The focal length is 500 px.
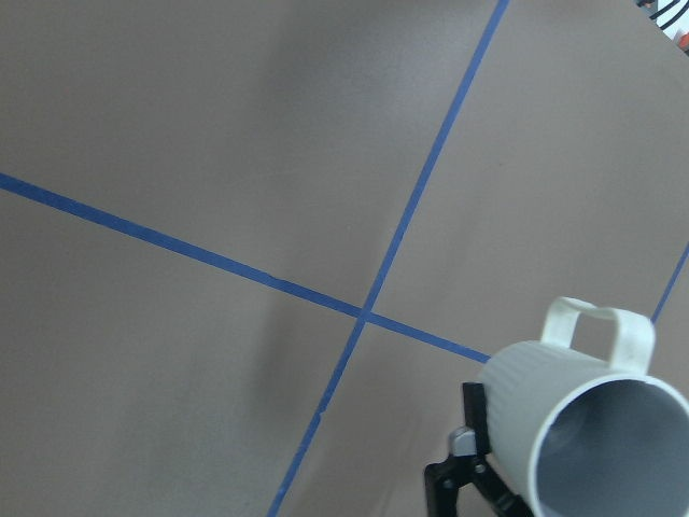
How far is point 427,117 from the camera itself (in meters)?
0.451

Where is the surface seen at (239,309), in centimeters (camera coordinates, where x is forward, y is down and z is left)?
(42.2, 4.1, 8.9)

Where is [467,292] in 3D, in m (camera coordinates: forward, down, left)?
(0.513, 0.032, -0.126)

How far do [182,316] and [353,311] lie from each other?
152 mm

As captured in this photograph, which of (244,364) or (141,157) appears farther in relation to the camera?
(244,364)

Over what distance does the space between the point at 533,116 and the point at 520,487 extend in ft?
1.220

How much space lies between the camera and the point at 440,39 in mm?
439

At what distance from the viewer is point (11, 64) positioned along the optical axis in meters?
0.326

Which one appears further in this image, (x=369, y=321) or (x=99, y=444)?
(x=369, y=321)

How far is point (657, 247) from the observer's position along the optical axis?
2.004 ft

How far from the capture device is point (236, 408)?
0.441 m

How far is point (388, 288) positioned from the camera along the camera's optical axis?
0.474 metres

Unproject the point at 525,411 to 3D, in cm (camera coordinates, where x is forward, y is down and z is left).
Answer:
(24.8, 7.4, -8.9)

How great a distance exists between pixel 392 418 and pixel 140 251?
29.4 centimetres

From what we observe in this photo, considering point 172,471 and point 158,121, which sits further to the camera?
point 172,471

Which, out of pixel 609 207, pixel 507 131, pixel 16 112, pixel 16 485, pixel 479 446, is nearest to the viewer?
pixel 479 446

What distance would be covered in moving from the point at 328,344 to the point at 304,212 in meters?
0.125

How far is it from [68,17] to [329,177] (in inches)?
8.51

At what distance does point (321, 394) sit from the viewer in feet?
1.545

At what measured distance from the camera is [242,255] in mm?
413

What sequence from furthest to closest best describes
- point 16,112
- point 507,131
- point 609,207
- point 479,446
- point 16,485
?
point 609,207 → point 507,131 → point 16,485 → point 16,112 → point 479,446

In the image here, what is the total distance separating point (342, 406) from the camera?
48.4 centimetres

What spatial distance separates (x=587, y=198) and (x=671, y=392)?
33.9 cm
